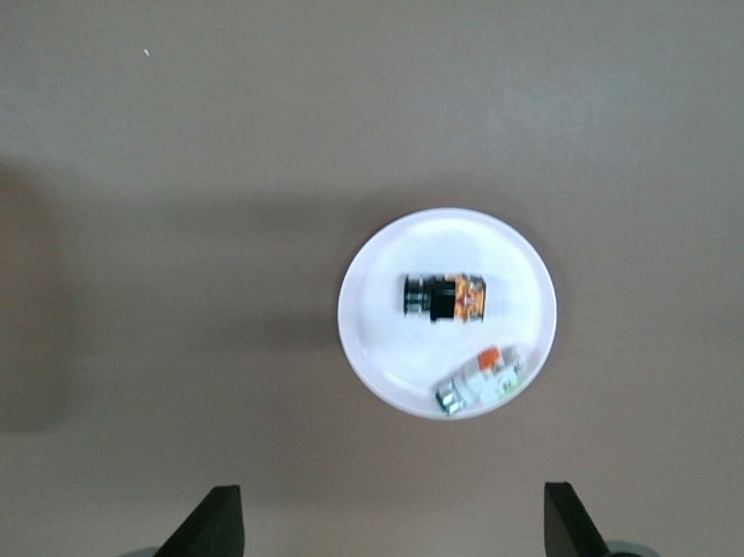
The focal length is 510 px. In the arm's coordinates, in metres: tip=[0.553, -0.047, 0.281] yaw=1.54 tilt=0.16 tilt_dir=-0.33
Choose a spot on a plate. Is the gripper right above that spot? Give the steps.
Plate: at (401, 353)
Where the gripper would land: (424, 295)
Error right in the picture: about -0.022 m
Error up in the picture: about -0.059 m
Picture right, in the arm's axes = (cos(yaw), sin(yaw)) = (cos(1.54), sin(1.54)) = (0.031, 1.000)
Picture up, in the arm's axes = (-sin(yaw), cos(yaw)) = (-1.000, 0.031)
Move = error right * picture right + error up * picture up = -0.022 * (0.031, 1.000) + (-0.059) * (-1.000, 0.031) = (0.058, -0.024) m
New position = tip + move = (0.553, -0.047) + (0.058, -0.024) = (0.611, -0.071) m
Distance to move = sqrt(0.058^2 + (-0.024)^2) = 0.063 m
Lined up (within 0.02 m)? 0.063 >= 0.02, so no
